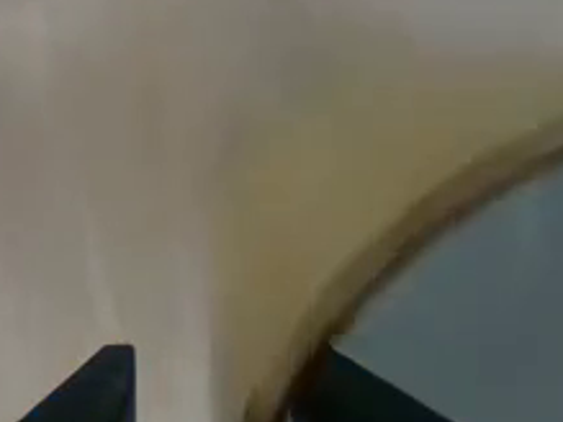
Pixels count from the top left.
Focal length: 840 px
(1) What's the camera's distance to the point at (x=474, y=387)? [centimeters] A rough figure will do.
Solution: The depth is 20 cm.
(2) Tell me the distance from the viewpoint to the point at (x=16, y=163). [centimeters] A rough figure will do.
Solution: About 18 cm.
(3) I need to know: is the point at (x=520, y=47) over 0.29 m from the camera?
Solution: no
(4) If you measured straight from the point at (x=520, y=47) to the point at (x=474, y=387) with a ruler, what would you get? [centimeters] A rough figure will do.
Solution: The distance is about 7 cm.
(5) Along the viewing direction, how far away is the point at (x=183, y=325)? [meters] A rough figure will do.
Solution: Depth: 0.19 m.
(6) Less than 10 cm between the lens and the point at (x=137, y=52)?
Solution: no
